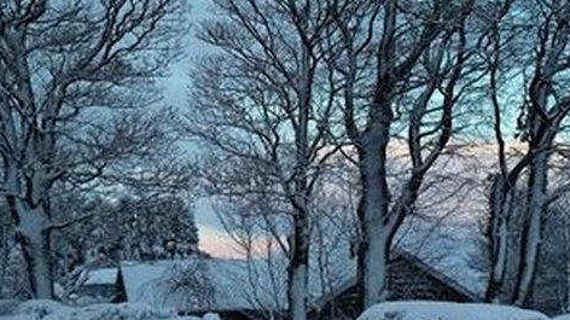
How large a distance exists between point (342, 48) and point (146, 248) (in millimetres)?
49168

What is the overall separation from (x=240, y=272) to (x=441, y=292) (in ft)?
29.5

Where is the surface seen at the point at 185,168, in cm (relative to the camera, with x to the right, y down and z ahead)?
(-264, 23, 2365)

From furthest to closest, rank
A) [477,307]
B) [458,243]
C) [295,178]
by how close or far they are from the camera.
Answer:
1. [458,243]
2. [295,178]
3. [477,307]

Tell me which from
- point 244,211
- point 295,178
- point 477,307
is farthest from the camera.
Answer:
point 244,211

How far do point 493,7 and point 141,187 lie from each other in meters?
11.0

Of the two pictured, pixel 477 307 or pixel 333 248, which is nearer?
pixel 477 307

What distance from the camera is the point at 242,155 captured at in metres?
22.3

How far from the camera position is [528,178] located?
19.0 meters

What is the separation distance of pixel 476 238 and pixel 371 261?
72.8 feet

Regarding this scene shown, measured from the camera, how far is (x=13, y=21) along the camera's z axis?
22712 millimetres

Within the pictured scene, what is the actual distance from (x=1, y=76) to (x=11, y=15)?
159 cm

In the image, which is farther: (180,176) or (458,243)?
(458,243)

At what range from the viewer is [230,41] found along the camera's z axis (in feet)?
76.1

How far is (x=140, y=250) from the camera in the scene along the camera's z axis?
66.8 metres

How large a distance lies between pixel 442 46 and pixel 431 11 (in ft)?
3.46

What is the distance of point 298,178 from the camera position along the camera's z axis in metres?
21.4

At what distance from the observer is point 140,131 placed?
76.5 ft

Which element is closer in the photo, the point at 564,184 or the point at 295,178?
the point at 564,184

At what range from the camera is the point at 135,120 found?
930 inches

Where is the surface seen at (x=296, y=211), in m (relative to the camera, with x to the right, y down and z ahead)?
(0.28, 1.25, 21.35)

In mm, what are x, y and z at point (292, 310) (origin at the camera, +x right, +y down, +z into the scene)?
(201, 3773, 22153)

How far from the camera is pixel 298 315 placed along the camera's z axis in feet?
71.9
